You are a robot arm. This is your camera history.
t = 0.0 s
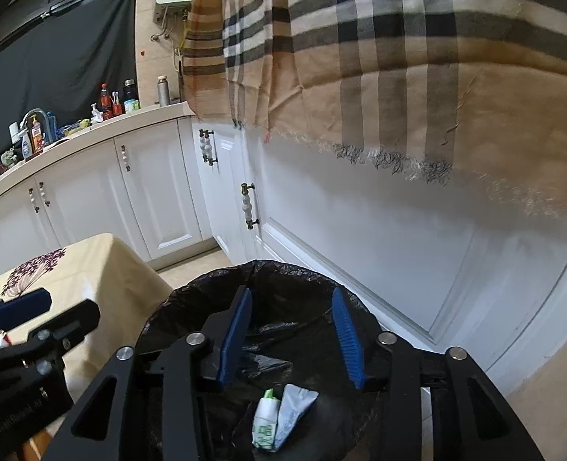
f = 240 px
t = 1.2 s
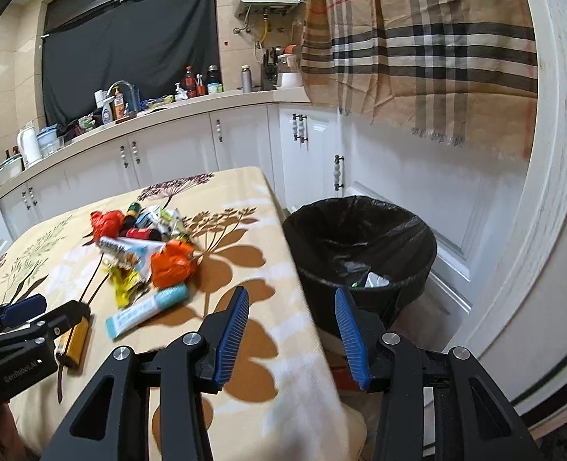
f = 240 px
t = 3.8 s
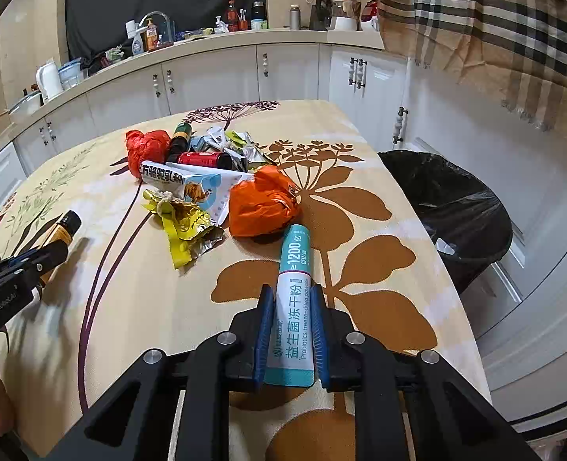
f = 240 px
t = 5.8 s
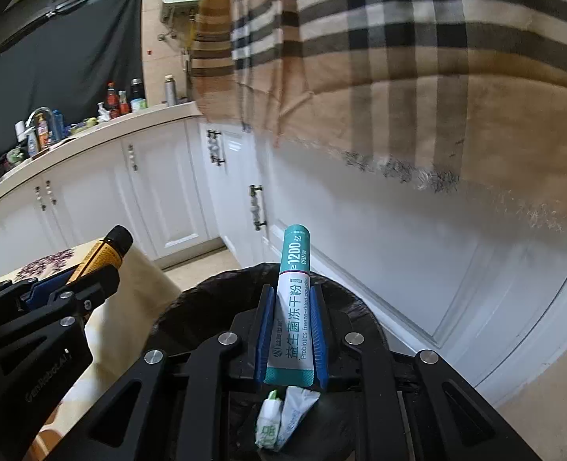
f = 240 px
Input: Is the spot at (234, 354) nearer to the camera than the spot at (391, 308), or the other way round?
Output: The spot at (234, 354).
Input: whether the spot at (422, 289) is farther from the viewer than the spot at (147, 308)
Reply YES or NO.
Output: NO.
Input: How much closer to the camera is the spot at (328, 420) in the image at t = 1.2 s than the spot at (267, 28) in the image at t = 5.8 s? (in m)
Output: 0.125 m.
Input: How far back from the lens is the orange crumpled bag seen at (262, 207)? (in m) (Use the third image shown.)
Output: 0.138 m.
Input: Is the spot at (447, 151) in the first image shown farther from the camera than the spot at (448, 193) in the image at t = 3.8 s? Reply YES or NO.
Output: NO.
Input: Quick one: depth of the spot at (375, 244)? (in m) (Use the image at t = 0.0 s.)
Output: 0.287 m.
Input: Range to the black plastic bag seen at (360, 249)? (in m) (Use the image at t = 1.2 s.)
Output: 0.505 m.
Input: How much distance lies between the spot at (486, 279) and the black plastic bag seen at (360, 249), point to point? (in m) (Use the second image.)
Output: 0.279 m.
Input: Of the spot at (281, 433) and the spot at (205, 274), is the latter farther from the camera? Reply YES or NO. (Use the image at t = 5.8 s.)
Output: YES.
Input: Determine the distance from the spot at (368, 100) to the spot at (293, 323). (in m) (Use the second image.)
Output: 0.467 m.
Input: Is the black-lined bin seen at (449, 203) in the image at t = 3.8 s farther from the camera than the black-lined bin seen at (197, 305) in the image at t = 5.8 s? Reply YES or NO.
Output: YES.
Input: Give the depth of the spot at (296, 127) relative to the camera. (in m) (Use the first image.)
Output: 0.243 m.
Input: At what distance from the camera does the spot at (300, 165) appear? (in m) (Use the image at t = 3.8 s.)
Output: 0.228 m.
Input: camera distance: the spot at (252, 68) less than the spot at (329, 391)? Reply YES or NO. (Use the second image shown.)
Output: NO.
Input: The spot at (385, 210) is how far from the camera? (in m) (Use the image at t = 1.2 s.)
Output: 0.473 m.
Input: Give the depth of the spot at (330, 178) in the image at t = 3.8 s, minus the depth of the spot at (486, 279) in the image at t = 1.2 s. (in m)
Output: -0.117 m.
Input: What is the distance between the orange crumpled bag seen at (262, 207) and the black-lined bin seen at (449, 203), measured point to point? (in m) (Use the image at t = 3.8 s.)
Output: 0.401 m.
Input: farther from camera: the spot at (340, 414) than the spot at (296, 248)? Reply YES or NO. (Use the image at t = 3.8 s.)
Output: NO.
